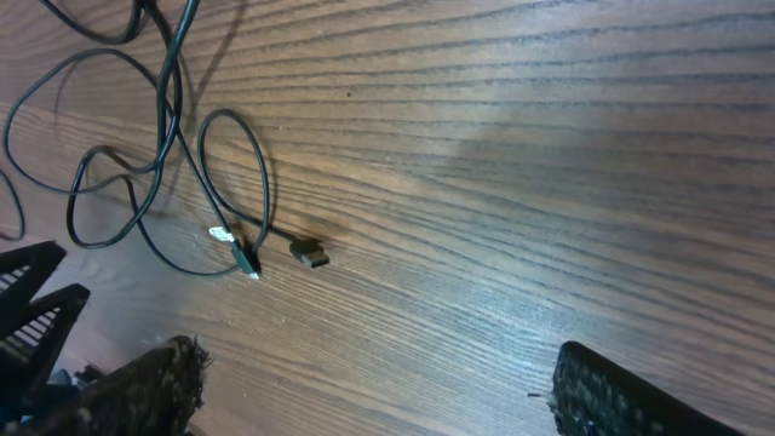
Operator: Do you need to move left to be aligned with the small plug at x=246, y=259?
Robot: Yes.
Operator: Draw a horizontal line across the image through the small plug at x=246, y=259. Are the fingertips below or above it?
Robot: Below.
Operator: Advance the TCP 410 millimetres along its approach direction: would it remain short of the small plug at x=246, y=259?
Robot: No.
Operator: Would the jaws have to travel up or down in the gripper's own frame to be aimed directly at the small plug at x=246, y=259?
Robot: Down.
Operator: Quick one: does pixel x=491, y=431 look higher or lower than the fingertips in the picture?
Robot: Lower.
